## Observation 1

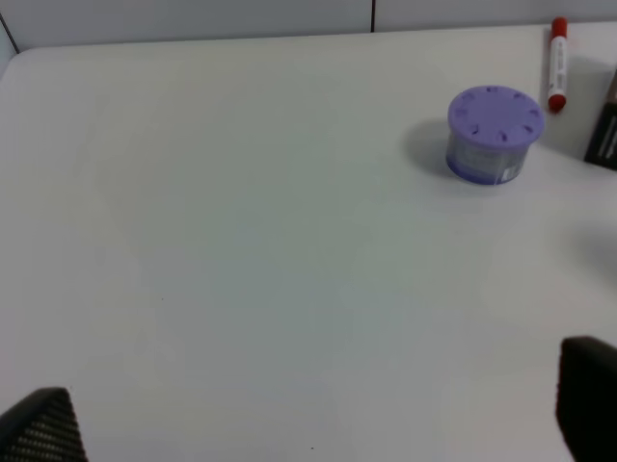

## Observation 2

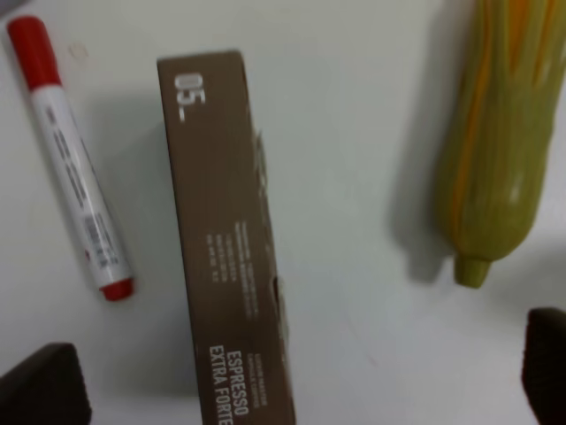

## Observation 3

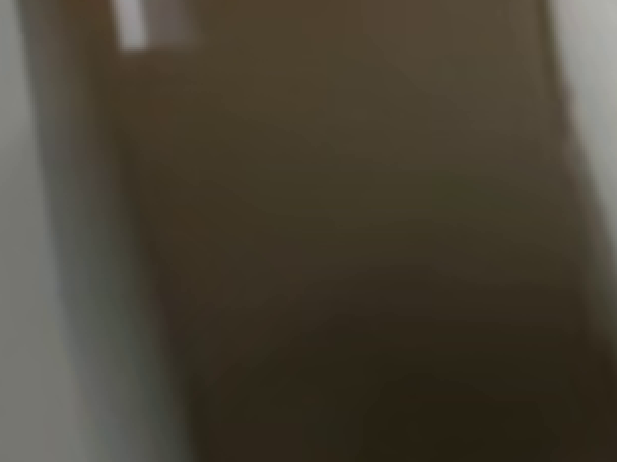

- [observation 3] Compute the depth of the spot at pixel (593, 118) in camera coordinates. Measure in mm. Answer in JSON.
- {"value_mm": 134}
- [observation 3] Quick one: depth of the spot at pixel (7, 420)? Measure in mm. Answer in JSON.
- {"value_mm": 133}
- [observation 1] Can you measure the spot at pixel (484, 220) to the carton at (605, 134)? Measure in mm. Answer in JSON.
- {"value_mm": 125}
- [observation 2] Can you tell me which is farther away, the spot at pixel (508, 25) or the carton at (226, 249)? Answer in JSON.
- {"value": "spot at pixel (508, 25)"}
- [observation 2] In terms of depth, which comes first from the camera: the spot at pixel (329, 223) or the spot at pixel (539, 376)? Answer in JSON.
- {"value": "spot at pixel (539, 376)"}
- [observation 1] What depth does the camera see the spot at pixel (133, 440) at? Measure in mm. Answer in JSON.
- {"value_mm": 359}
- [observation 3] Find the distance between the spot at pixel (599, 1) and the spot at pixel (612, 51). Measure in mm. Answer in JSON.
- {"value_mm": 6}
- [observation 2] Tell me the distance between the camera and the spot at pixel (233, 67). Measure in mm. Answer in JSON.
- {"value_mm": 176}
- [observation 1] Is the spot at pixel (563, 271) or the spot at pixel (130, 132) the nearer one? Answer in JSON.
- {"value": "spot at pixel (563, 271)"}
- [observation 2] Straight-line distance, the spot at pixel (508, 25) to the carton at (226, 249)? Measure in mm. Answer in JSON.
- {"value_mm": 163}
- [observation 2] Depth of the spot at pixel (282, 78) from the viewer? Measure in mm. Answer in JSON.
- {"value_mm": 276}
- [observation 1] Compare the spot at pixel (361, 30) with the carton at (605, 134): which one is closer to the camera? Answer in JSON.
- {"value": "carton at (605, 134)"}
